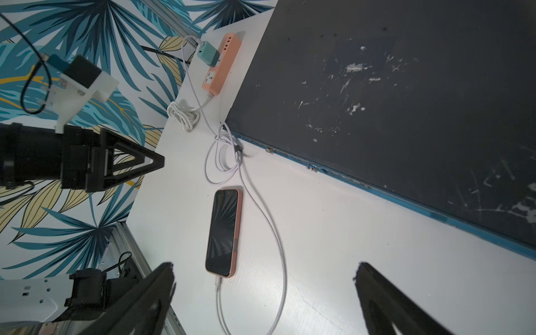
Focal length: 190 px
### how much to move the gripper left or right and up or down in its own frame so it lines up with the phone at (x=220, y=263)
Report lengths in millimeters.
81 millimetres left, then 218 millimetres down

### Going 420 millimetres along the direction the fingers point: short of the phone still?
No

